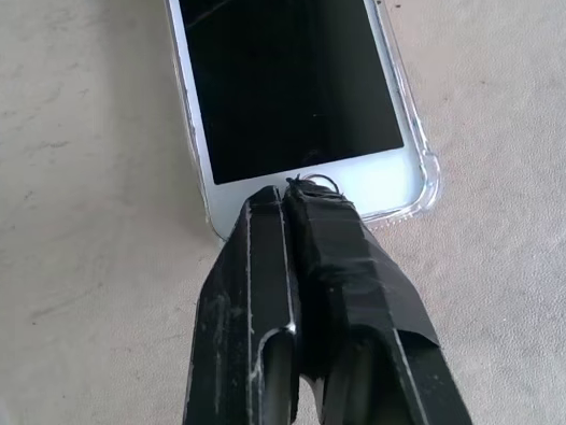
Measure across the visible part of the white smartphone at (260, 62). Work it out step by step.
Actual span ~ 5.4 cm
Opposite edges: (179, 78), (386, 38)
Span in pixels = sqrt((386 - 179)**2 + (78 - 38)**2) = 211 px
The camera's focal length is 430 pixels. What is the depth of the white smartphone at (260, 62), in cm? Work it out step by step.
Depth = focal length * actual span / span in pixels = 430 * 5.4 / 211 = 11.0 cm
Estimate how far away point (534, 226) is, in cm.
10.2
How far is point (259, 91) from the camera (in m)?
0.108
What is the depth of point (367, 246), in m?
0.067
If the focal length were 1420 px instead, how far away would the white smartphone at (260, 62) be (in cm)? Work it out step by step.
Depth = focal length * actual span / span in pixels = 1420 * 5.4 / 211 = 36.3 cm
